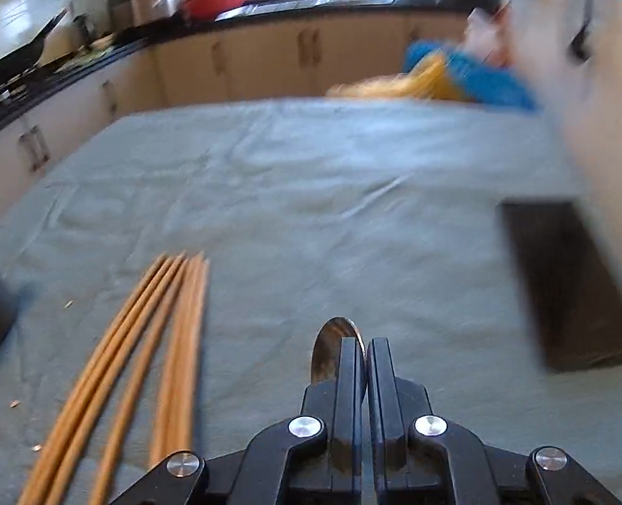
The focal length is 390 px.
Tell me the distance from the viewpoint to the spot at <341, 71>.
54.5 in
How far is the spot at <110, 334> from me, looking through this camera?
9.5 in
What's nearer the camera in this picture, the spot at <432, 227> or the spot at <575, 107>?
The spot at <432, 227>
